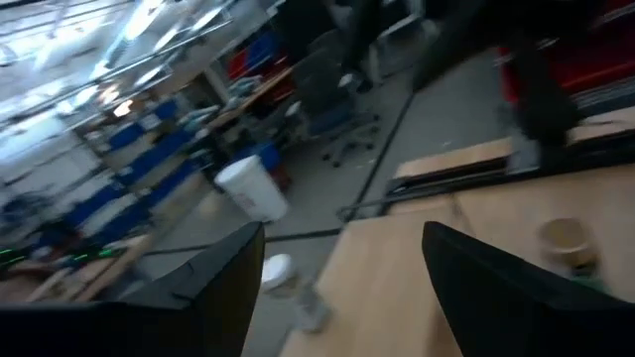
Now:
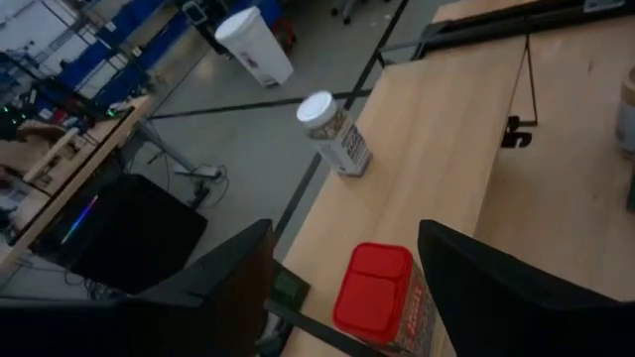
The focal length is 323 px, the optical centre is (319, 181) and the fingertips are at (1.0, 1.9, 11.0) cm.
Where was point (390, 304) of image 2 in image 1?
out of view
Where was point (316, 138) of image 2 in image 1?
[276, 296]
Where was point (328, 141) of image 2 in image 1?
[287, 299]
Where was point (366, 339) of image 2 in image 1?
out of view
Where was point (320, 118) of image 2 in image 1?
[277, 280]
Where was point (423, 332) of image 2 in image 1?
out of view
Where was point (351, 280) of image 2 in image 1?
out of view
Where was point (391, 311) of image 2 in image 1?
out of view
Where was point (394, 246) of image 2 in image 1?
out of view
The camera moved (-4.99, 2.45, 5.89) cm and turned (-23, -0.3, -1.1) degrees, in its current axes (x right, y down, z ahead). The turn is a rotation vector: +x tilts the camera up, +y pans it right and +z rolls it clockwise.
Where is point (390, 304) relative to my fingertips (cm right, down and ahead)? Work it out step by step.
Same point in image 1: out of view, so can't triangulate
Depth by eye ≈ 20.7 cm
Right of the camera = (x − centre x) × depth ÷ focal length = (390 − 319) × 20.7 ÷ 323 = 4.6 cm
Down from the camera = (y − centre y) × depth ÷ focal length = (304 − 181) × 20.7 ÷ 323 = 7.9 cm
From the fingertips = (right, down, depth) − fingertips = (4.6, 7.9, 20.7) − (1.0, 1.9, 11.0) = (3.6, 6.0, 9.7) cm
Is that point where the fingertips would close? no
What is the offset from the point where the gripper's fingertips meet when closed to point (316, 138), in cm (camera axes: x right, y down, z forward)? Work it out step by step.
Same point in image 1: (276, 296)
Lens distortion: small
Corrected for the turn = (276, 296) rotated by (23, 0.3, 1.1) degrees = (279, 161)
Parallax in x = 279 − 316 = -37 px
Pixels from centre = 279 − 319 = -40 px
Depth = (focal length × move right − pixels from centre × move ahead) ÷ parallax = (323 × (-4.99) − (-40) × 5.89) ÷ (-37) = (-1611.77 − (-235.6)) ÷ (-37) = -1376.17 ÷ (-37) = 37.2 cm
Right of the camera = (x − centre x) × depth ÷ focal length = (316 − 319) × 37.2 ÷ 323 = -0.3 cm
Down from the camera = (y − centre y) × depth ÷ focal length = (138 − 181) × 37.2 ÷ 323 = -5.0 cm
From the fingertips = (right, down, depth) − fingertips = (-0.3, -5.0, 37.2) − (1.0, 1.9, 11.0) = (-1.3, -6.9, 26.2) cm
Is that point where the fingertips would close? no
